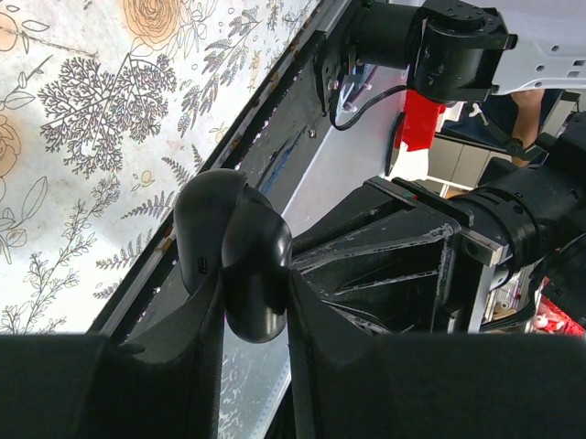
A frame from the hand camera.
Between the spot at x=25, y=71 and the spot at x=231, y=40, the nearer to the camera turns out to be the spot at x=25, y=71.
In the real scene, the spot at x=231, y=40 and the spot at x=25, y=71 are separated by fourteen centimetres, point to point.
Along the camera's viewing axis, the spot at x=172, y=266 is twenty-eight centimetres out.
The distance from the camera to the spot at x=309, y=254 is seventeen centimetres.
